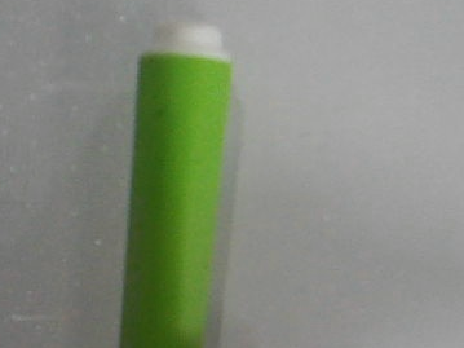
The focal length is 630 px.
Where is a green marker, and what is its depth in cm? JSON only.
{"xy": [184, 92], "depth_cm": 9.8}
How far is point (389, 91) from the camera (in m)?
0.117
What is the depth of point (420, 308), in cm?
12.5
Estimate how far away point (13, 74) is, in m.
0.117
